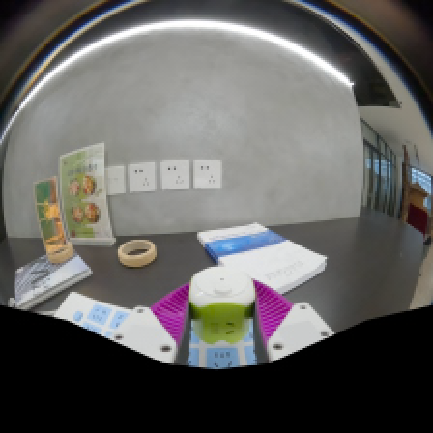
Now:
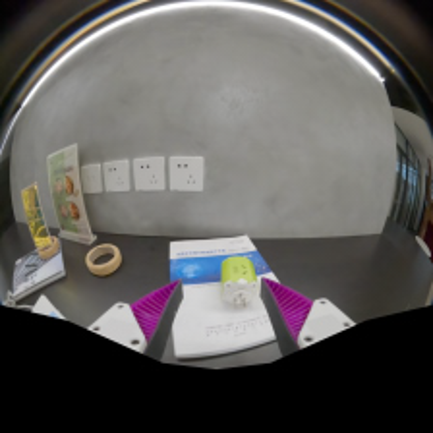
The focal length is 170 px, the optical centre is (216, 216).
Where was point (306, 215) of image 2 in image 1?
[297, 204]
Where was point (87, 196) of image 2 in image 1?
[109, 197]
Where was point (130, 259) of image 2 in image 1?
[163, 251]
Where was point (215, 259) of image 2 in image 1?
[243, 238]
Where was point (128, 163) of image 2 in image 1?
[155, 165]
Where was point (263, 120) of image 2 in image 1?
[262, 132]
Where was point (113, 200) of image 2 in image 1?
[136, 200]
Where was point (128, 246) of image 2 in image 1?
[155, 242]
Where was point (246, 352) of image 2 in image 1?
[298, 289]
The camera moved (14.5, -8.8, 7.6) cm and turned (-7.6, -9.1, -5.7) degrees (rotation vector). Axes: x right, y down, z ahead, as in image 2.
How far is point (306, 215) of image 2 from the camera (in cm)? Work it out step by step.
Match in image 1: (297, 204)
Lens distortion: too large to triangulate
Depth ≈ 48.1 cm
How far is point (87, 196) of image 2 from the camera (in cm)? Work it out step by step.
Match in image 1: (109, 197)
Lens distortion: too large to triangulate
Depth ≈ 42.4 cm
